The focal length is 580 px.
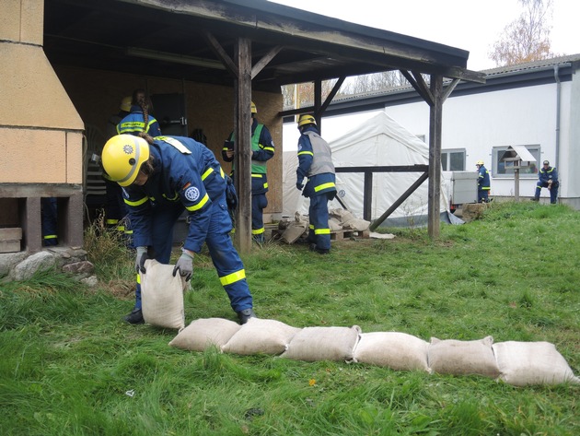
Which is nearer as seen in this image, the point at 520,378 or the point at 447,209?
the point at 520,378

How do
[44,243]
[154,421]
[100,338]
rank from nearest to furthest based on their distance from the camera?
[154,421]
[100,338]
[44,243]

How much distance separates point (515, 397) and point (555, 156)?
18.4 metres

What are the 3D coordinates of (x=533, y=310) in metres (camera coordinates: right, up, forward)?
(2.17, -0.82, 5.21)

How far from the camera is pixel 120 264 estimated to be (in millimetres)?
6344

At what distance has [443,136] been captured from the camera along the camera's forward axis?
2275 cm

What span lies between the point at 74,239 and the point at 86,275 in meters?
0.38

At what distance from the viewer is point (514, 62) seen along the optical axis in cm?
3891

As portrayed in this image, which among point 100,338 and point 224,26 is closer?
point 100,338

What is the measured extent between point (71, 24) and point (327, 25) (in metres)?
3.35

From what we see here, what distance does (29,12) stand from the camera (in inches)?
215

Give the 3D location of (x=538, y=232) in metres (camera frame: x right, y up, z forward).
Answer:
(4.84, -0.29, 11.40)

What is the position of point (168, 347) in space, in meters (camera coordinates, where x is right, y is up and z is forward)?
(-0.85, -0.90, 4.08)

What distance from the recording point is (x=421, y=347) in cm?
364

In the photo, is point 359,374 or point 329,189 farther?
point 329,189

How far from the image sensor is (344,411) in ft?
9.61

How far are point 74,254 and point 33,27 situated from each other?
7.15 feet

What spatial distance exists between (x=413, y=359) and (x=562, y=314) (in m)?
2.18

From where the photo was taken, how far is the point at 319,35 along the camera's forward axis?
773 cm

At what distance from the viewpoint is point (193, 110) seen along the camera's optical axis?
10.6m

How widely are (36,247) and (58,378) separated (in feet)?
7.86

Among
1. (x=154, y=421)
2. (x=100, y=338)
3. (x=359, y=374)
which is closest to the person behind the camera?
(x=154, y=421)

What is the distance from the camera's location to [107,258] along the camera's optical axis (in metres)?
6.42
